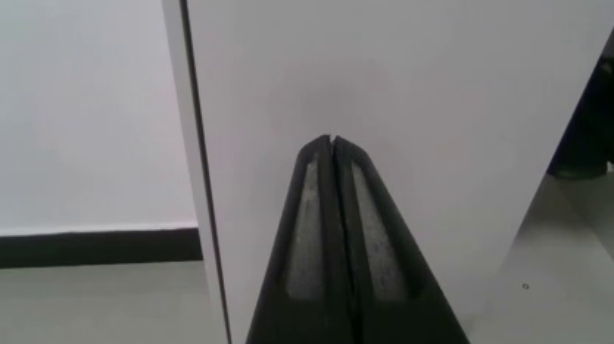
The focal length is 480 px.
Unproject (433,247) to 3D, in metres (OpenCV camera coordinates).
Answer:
(0.105, 0.063, 0.404)

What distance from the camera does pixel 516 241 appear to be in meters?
0.679

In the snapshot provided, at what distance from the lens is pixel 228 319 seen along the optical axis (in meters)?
0.434

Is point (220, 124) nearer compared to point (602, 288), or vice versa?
point (220, 124)

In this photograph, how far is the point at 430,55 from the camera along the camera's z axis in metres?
0.284

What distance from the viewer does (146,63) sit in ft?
1.925

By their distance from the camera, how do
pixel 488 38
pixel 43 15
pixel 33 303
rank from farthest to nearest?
pixel 33 303 > pixel 43 15 > pixel 488 38

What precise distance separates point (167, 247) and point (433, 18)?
24.85 inches

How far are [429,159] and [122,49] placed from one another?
0.410 m

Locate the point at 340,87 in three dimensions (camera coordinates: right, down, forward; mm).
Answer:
(20, -51, 290)

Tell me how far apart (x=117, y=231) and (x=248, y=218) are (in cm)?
48.4

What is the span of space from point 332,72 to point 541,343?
475 mm

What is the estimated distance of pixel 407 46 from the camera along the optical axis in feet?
0.913

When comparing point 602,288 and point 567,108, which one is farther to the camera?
point 602,288

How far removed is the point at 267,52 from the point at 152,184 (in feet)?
1.633

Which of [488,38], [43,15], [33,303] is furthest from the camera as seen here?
[33,303]

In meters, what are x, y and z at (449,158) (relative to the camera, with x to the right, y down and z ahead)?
(0.100, -0.010, 0.340)

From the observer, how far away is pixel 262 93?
28.4cm

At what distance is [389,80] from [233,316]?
10.21 inches

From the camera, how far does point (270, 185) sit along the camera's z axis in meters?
0.332

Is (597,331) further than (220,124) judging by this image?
Yes

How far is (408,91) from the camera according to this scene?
0.299 m

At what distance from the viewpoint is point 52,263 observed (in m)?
0.780
